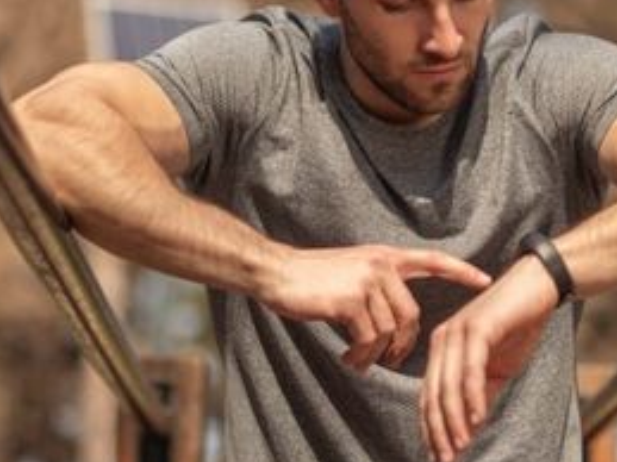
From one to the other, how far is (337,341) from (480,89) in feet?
1.21

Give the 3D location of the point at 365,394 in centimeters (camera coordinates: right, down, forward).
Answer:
(7, 20, 234)

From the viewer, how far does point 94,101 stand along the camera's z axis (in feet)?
6.93

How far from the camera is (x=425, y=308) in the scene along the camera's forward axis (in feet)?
7.88

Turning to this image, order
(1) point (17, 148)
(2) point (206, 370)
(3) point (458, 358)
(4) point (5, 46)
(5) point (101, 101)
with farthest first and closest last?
(4) point (5, 46) → (2) point (206, 370) → (5) point (101, 101) → (3) point (458, 358) → (1) point (17, 148)

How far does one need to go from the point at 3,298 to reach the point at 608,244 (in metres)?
8.35

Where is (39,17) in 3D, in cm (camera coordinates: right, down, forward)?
(-143, -113, 1021)

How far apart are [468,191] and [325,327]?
24cm

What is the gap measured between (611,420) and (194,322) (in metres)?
9.43

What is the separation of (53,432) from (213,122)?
1001cm

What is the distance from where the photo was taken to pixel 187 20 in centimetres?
852

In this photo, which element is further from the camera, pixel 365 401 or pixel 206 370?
pixel 206 370

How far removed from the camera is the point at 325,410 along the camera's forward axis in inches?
92.9

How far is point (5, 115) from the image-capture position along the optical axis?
1.35m

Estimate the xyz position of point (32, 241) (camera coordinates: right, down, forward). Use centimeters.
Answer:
(-24, 1, 166)

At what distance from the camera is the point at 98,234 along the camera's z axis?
1925 mm

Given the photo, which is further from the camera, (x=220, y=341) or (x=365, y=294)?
(x=220, y=341)

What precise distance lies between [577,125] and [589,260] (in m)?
0.49

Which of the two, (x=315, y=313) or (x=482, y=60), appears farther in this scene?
(x=482, y=60)

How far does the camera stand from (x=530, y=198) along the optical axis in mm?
2354

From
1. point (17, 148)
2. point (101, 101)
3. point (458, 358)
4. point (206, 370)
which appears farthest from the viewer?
point (206, 370)

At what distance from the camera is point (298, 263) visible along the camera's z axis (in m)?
1.92

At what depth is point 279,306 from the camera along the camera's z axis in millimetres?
1917
